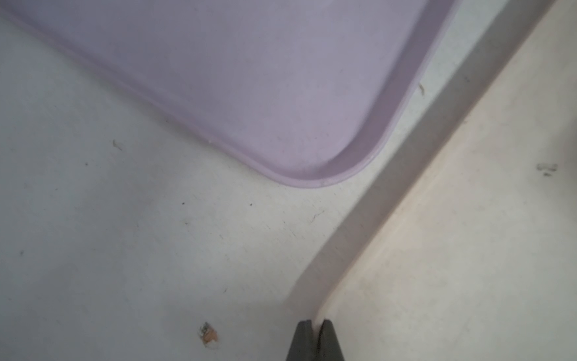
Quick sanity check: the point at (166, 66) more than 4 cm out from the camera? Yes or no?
Yes
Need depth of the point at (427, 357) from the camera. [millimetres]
98 mm
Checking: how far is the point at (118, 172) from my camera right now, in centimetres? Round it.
11 cm
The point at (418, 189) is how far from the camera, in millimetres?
94 mm
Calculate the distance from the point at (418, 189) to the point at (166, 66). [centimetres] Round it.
12 cm
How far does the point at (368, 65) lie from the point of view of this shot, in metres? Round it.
0.09 m
